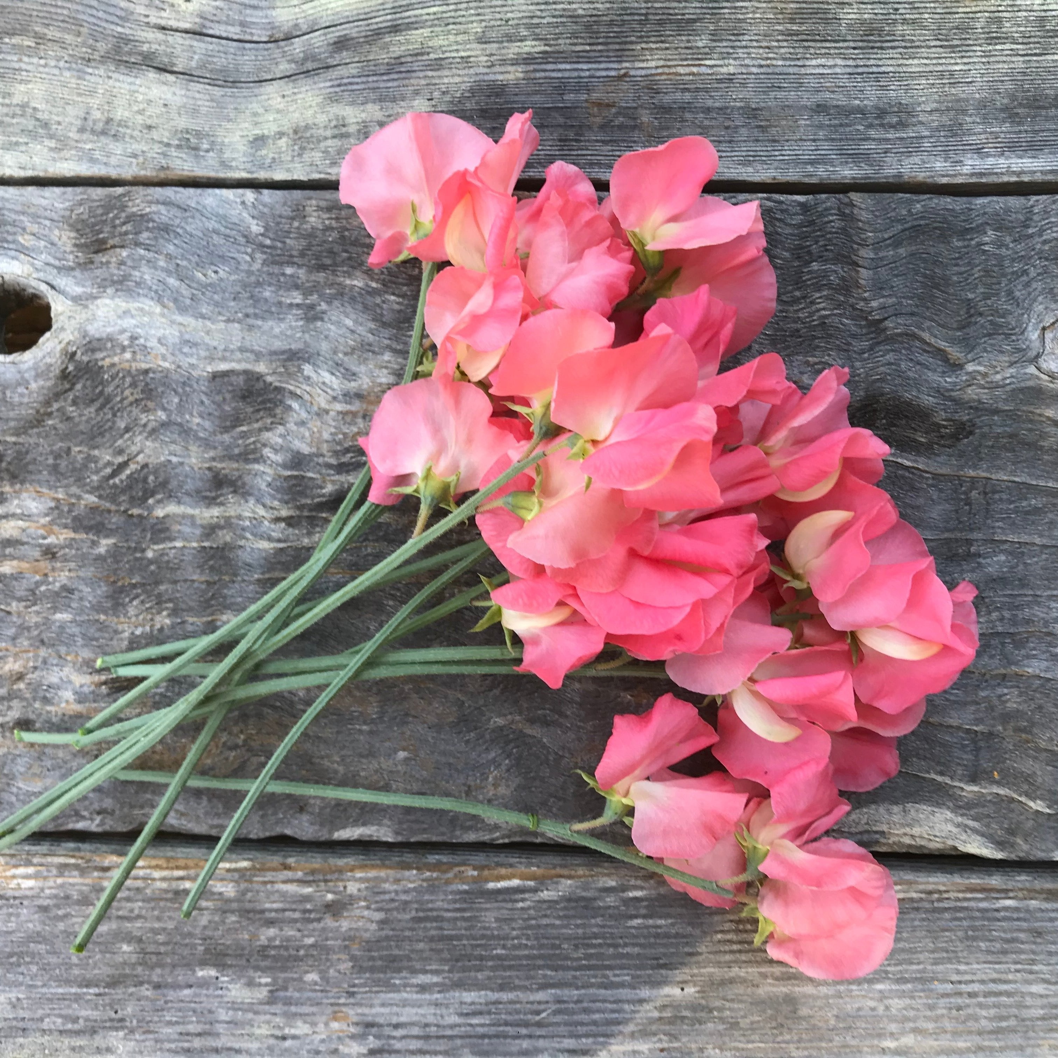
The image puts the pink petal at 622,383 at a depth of 27.2 cm.
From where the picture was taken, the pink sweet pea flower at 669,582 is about 28.3 cm away.
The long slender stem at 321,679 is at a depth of 34.5 cm.
